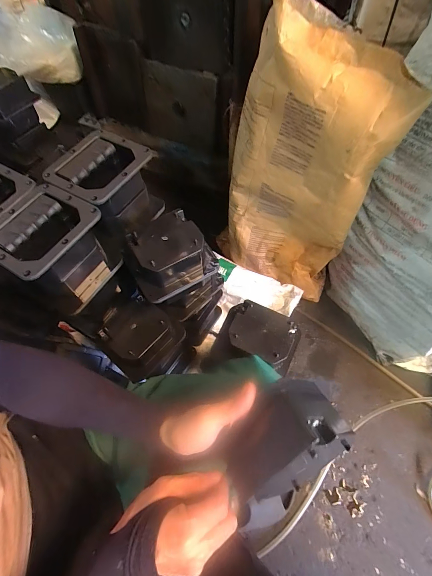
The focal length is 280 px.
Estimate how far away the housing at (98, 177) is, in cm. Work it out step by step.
Edges: (55, 161), (145, 215)
Physical span ≈ 19.1 cm
Span in pixels = √((145 - 55)² + (215 - 161)²) = 105 px
Distance from the camera = focal length · physical span / span in pixels = 280 · 19.1 / 105 = 50.9 cm
